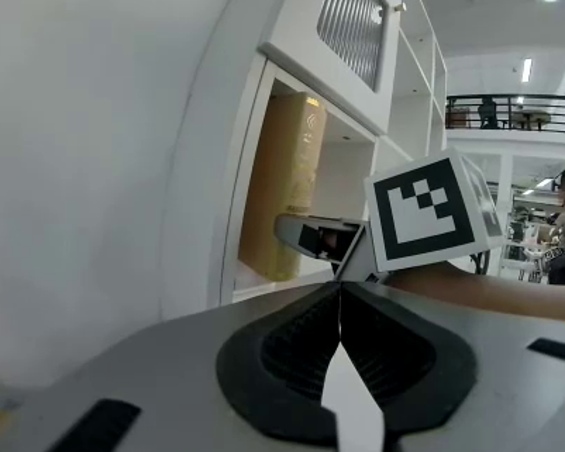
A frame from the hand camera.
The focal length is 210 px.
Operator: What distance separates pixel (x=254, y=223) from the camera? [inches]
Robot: About 10.3in.
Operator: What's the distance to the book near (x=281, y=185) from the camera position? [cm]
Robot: 23.5cm.
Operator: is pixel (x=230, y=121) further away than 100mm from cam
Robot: yes
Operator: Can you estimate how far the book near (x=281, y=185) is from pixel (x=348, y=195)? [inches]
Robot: Looks like 9.1in.
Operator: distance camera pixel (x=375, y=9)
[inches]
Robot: I'd say 10.0in.
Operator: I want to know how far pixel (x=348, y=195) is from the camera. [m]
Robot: It's 0.421m away.
